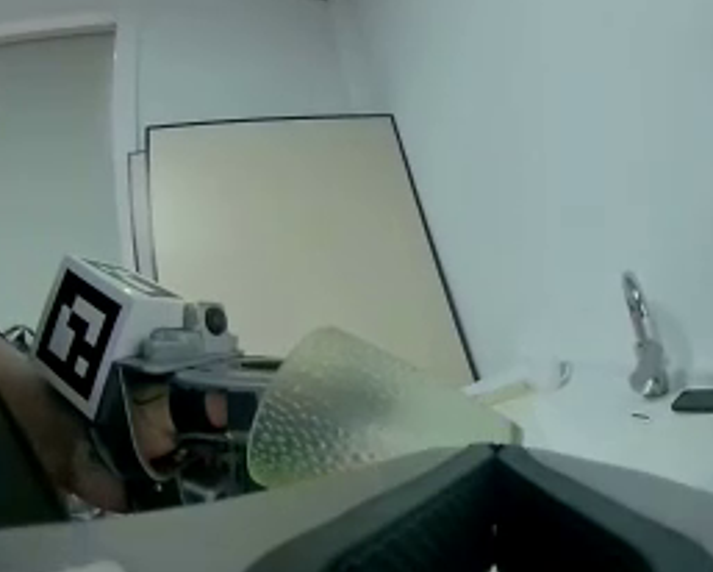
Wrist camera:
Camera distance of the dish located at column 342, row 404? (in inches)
7 inches

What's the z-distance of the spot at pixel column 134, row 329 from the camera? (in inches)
9 inches

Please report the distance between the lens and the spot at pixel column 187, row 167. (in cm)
140 centimetres

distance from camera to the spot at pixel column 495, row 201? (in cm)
109 centimetres

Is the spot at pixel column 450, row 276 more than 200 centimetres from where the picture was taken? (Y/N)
N

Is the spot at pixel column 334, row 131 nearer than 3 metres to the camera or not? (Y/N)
Y

